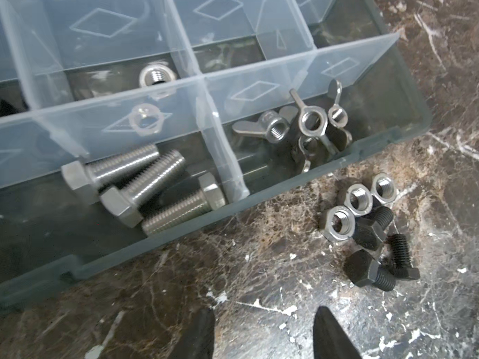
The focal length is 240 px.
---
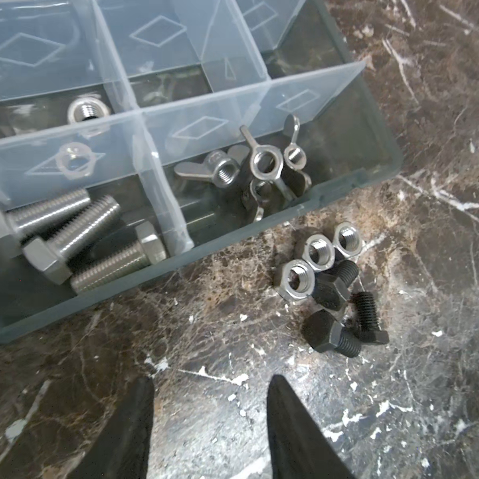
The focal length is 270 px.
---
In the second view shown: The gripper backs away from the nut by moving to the right.
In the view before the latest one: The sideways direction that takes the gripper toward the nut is left.
